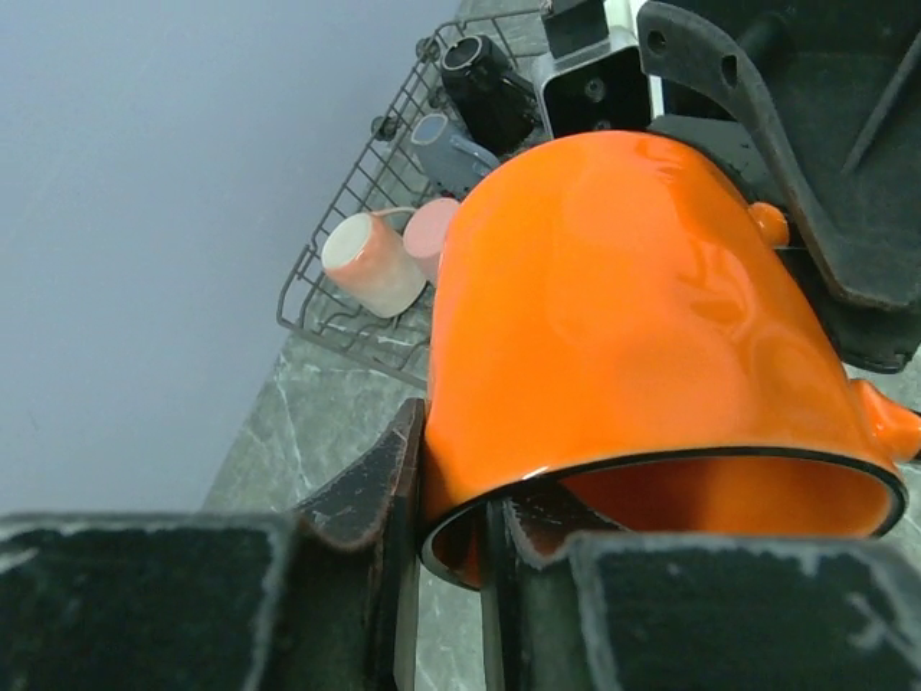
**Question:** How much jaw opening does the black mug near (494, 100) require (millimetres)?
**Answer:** Approximately 74 millimetres.

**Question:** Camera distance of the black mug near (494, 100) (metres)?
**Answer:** Close to 0.606 metres.

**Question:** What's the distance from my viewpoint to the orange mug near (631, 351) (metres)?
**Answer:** 0.095 metres or so.

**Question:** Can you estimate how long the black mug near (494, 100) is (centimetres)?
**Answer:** My estimate is 12.5 centimetres.

